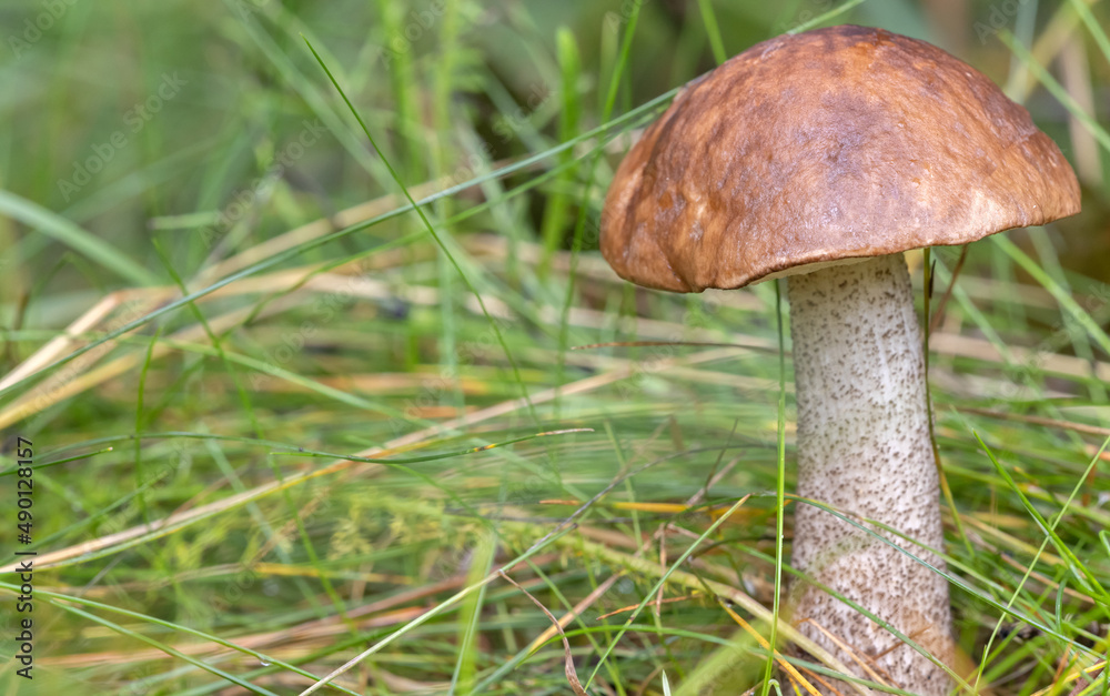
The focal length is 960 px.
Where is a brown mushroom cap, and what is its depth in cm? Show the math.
Location: (825, 162)
Opposite edges: (605, 202), (1041, 132)
Span in the image = √((1041 - 605)² + (202 - 132)²) = 442 px
True span ≈ 8.2 cm
Depth = focal length × true span / span in the image = 960 × 8.2 / 442 = 17.8 cm
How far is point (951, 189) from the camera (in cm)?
16.9
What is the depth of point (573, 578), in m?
0.233
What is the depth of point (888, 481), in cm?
20.5
